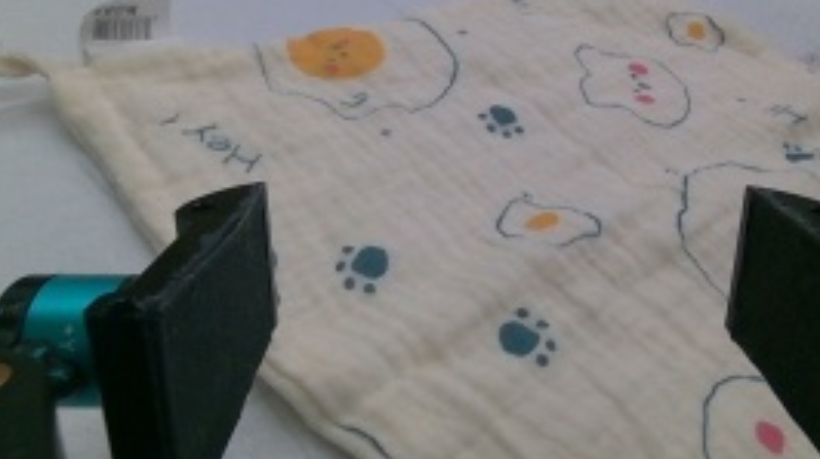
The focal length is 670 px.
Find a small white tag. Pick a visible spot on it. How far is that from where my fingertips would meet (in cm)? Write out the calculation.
Where the fingertips would meet: pixel (495, 238), depth ≈ 11.4 cm
Small white tag: pixel (124, 20), depth ≈ 24.7 cm
Forward = object depth − fingertip depth = 24.7 − 11.4 = 13.3 cm
Right of the fingertips ≈ -12.6 cm
Down from the fingertips ≈ -7.2 cm
Total distance = √(forward² + right² + down²) = √(13.3² + (-12.6)² + (-7.2)²) = 19.7 cm
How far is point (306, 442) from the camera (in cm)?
14.7
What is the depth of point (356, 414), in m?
0.154
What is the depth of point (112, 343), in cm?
6.4
